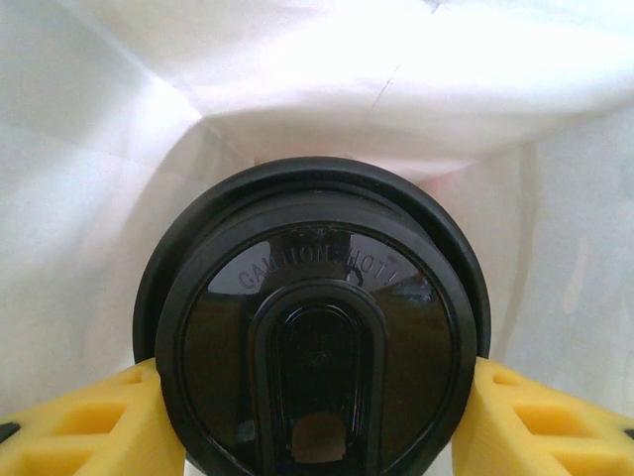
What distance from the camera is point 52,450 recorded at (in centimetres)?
5.7

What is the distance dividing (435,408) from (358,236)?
0.132 feet

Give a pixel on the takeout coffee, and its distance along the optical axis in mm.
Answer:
[317,326], 79 mm

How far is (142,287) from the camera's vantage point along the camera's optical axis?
0.296 ft

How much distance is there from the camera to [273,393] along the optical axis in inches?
3.13

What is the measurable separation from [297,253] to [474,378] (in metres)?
0.046

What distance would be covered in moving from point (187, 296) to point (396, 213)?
1.89 inches

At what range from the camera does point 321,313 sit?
0.078 m

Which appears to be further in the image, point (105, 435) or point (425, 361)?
point (425, 361)

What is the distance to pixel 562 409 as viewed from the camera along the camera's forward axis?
67 millimetres

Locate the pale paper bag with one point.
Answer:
[297, 78]

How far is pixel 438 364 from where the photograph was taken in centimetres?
8.1

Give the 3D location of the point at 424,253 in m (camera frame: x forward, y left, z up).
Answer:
(0.078, -0.022, -0.003)

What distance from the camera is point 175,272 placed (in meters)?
0.090

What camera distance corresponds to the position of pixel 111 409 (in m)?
0.070

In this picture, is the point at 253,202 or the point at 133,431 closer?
the point at 133,431

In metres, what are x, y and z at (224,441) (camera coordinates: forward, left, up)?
(0.081, 0.018, -0.042)
